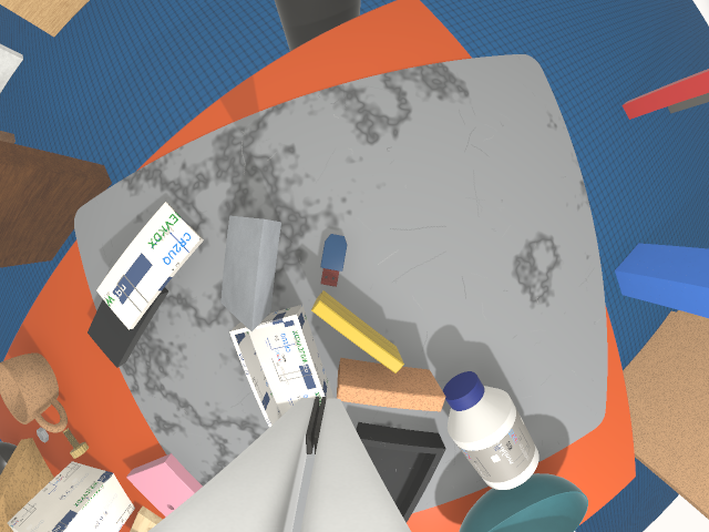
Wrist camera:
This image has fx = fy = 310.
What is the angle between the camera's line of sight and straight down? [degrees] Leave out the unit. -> 6
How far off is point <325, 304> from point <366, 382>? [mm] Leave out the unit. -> 61
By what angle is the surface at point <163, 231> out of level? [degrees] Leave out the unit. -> 15
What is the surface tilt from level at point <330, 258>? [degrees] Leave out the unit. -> 0
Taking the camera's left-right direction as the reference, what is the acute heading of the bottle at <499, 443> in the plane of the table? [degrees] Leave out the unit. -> 55
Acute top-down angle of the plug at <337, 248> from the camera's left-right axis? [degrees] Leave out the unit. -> 79
